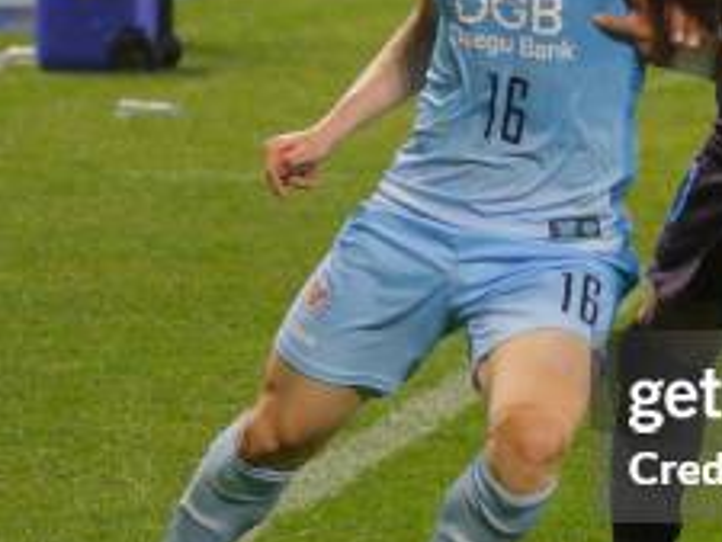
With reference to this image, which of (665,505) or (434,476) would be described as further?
(434,476)

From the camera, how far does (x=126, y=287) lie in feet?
41.3

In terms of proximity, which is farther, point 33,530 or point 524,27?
point 33,530

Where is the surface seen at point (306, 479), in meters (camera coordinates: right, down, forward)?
(-0.12, 0.47, 9.53)

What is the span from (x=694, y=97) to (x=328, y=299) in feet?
36.4

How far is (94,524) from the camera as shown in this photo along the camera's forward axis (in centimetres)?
897

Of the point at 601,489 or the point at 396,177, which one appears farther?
the point at 601,489

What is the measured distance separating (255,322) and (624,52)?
476 centimetres

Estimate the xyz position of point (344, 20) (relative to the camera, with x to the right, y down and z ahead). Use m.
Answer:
(-0.08, -1.28, 21.78)

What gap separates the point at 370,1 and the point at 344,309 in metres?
15.8

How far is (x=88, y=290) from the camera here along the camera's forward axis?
1251 cm

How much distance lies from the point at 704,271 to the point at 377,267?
2.72 feet

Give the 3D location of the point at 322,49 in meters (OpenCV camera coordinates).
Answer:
(-0.18, -1.05, 20.18)

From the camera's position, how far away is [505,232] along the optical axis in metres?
7.22

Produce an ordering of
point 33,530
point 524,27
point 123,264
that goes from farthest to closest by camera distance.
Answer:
1. point 123,264
2. point 33,530
3. point 524,27

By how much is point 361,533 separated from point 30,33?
41.0ft

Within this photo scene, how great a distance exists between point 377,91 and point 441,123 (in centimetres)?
24

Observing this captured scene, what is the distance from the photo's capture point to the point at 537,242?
7216 millimetres

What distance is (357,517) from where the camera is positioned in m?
9.07

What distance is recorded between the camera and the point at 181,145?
16.3 meters

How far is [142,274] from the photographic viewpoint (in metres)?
12.8

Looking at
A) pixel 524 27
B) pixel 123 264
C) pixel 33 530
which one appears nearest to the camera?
pixel 524 27

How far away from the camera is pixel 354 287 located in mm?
7271
